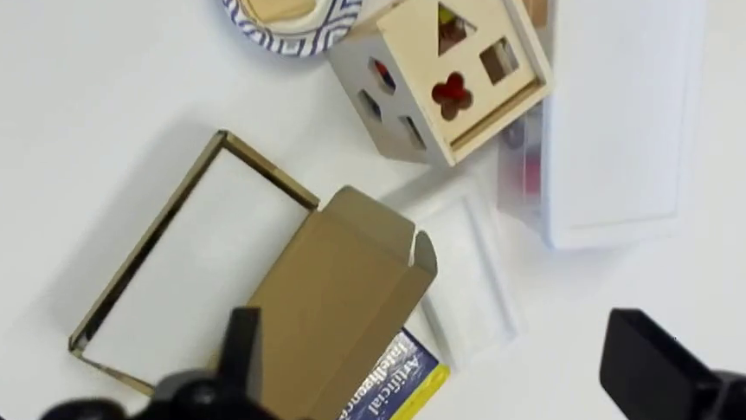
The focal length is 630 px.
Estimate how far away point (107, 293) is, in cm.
62.5
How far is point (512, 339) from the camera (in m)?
0.86
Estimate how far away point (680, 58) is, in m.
0.72
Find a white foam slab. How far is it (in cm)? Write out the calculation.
Pixel: (224, 240)
Opposite edges: (132, 375), (265, 179)
Apparent size = √((265 - 132)² + (375 - 179)²) = 237 px
Actual size ≈ 24.0 cm
Distance from the camera = focal length · actual size / apparent size = 630 · 24.0 / 237 = 63.8 cm
